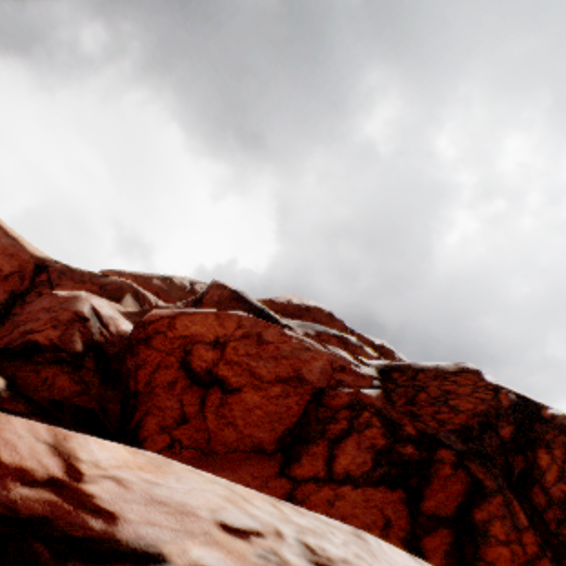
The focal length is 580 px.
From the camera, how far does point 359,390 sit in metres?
15.1

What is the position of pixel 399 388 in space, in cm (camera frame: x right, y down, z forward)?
(313, 302, 1654)

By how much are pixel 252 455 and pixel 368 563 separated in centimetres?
772

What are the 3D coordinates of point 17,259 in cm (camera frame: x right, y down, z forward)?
(-1176, -102, 2465)

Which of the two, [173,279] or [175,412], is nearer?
[175,412]

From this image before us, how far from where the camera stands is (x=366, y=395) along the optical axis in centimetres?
1519

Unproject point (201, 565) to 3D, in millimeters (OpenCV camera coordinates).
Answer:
(-654, 2297, 4412)

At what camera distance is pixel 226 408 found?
1458cm

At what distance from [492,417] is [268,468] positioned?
623 cm

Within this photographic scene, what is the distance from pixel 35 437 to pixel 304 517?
3415 millimetres

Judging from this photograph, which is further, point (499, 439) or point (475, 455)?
point (499, 439)

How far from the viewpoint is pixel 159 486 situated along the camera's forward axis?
5.79 meters

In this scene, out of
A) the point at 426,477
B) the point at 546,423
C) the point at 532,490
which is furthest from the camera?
the point at 546,423

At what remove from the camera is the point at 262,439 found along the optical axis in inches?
558

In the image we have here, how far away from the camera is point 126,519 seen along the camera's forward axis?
466 centimetres

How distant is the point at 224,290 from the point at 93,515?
23.5 meters

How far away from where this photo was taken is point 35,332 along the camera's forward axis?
17308mm

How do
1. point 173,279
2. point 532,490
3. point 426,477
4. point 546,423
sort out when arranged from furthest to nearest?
point 173,279 > point 546,423 > point 532,490 > point 426,477

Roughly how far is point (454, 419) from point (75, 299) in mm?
12187

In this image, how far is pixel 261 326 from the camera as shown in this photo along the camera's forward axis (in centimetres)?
1581

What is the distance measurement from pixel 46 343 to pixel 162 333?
13.8 feet

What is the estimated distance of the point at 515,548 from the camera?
43.1 feet

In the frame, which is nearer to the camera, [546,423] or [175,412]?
[175,412]
